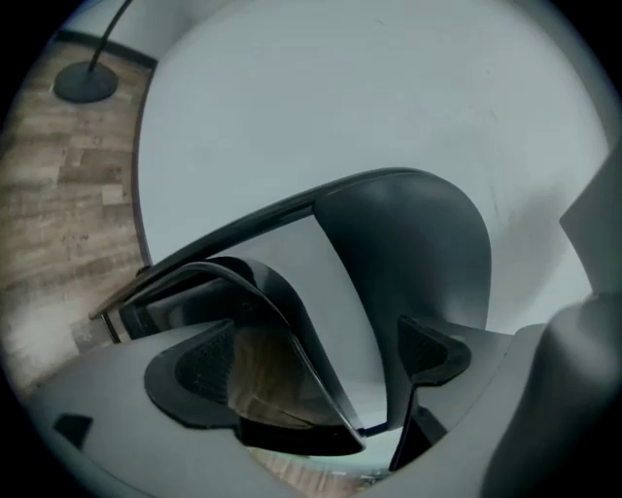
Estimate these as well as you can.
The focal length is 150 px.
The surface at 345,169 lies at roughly 6.7 in from the camera.
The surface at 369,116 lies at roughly 6.0 in from the camera.
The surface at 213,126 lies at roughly 7.9 in from the camera.
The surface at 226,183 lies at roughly 7.7 in from the camera.
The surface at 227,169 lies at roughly 7.7 in from the camera.
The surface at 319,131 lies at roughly 6.8 in from the camera.
